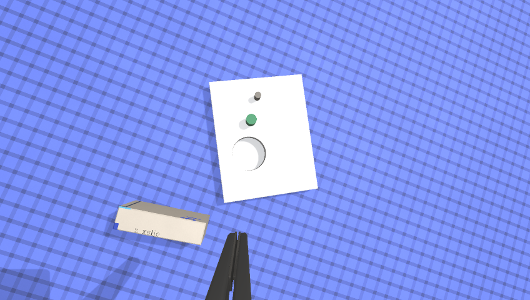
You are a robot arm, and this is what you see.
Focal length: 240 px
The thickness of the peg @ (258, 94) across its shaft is 6 mm.
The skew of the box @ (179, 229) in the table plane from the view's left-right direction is 13°.
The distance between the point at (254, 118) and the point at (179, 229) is 109 mm.
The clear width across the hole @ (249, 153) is 31 mm.
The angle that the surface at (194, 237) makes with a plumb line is 90°.
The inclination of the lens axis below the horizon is 82°.
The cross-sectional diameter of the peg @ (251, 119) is 9 mm.
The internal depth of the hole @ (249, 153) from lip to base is 10 mm.
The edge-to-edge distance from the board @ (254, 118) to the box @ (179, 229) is 18 mm.
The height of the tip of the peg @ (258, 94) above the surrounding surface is 9 mm.
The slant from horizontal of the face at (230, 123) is 0°.
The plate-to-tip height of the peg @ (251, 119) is 10 mm.
